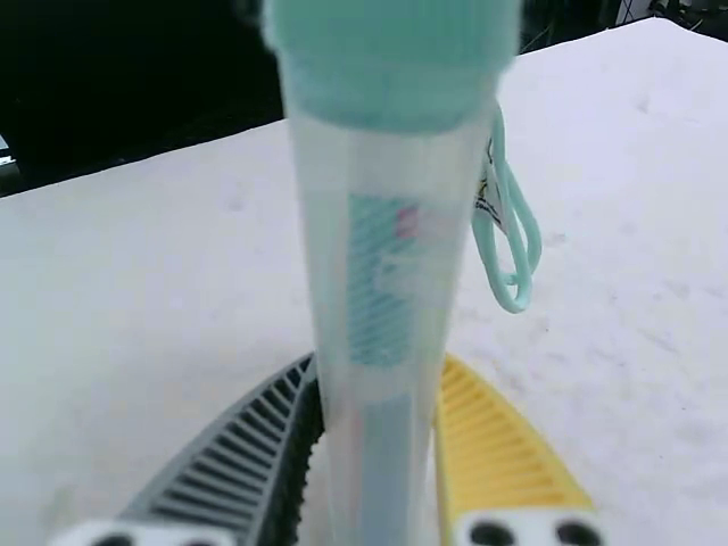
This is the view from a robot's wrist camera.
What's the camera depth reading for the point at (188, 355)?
11.1 inches
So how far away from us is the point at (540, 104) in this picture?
19.3 inches
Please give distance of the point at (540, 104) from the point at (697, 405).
13.1 inches
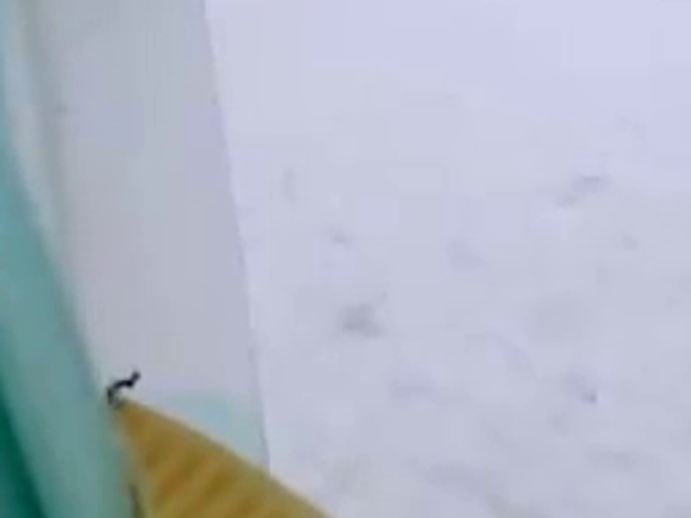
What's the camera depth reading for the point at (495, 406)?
12.4 inches
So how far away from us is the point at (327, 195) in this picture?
14.8 inches
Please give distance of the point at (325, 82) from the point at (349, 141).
1.3 inches
